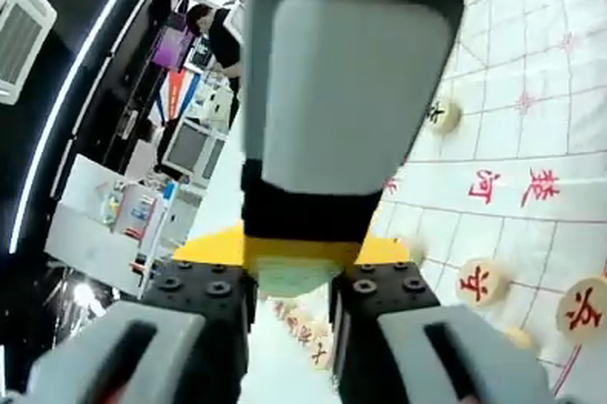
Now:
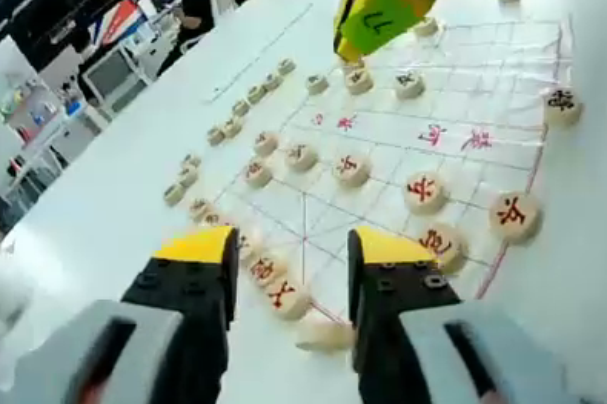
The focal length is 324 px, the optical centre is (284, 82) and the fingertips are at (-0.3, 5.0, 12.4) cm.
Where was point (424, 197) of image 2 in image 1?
[481, 295]
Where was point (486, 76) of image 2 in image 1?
[530, 73]
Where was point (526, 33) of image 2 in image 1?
out of view
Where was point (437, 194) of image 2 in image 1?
[495, 286]
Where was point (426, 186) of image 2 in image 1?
[481, 280]
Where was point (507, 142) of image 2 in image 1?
[578, 181]
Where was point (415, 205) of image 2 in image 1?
[471, 303]
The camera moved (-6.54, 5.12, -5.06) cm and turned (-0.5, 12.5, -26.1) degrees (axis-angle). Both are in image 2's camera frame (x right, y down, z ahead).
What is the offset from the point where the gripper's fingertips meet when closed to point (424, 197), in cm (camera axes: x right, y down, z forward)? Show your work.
Match in image 1: (481, 295)
Lens distortion: large, but it has little effect on this depth
Corrected for the turn = (481, 295) rotated by (0.5, -12.5, 26.1) degrees = (295, 322)
Disparity in x = 295 − 424 = -129 px
Pixels from centre = 295 − 284 = 11 px
Depth = (focal length × move right − pixels from centre × move ahead) ÷ disparity = (324 × (-6.54) − 11 × (-5.06)) ÷ (-129) = (-2118.96 − (-55.66)) ÷ (-129) = -2063.3 ÷ (-129) = 16.0 cm
Right of the camera ≈ 7.8 cm
Down from the camera ≈ 6.4 cm
Offset = (right, down, depth) − fingertips = (7.8, 6.4, 16.0) − (-0.3, 5.0, 12.4) = (8.1, 1.4, 3.6) cm
Between the fingers? no
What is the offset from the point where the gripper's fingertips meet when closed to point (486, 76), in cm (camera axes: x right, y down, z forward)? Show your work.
Match in image 1: (530, 73)
Lens distortion: too large to triangulate
Depth ≈ 21.7 cm
Right of the camera ≈ 15.7 cm
Down from the camera ≈ -0.5 cm
Offset = (right, down, depth) − fingertips = (15.7, -0.5, 21.7) − (-0.3, 5.0, 12.4) = (16.0, -5.5, 9.3) cm
Between the fingers? no
